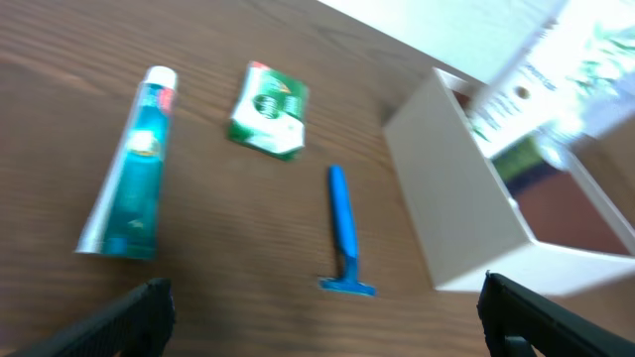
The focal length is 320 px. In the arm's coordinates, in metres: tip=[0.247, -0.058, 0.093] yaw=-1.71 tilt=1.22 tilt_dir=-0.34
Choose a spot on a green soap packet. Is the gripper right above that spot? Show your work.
Green soap packet: at (268, 115)
Where the gripper would land: below the picture
Error right in the picture ≈ -0.004 m
Error up in the picture ≈ 0.168 m
Picture right, in the arm's axes = (cos(yaw), sin(yaw)) = (cos(-1.71), sin(-1.71)) = (-0.139, -0.990)
Picture up, in the arm's axes = (-sin(yaw), cos(yaw)) = (0.990, -0.139)
Move = error right * picture right + error up * picture up = -0.004 * (-0.139, -0.990) + 0.168 * (0.990, -0.139) = (0.167, -0.019) m
Target = tip + move = (0.247, -0.058) + (0.167, -0.019) = (0.414, -0.077) m
Distance to move = sqrt(0.167^2 + (-0.019)^2) = 0.168 m
Lined up (within 0.02 m)? 0.168 >= 0.02, so no
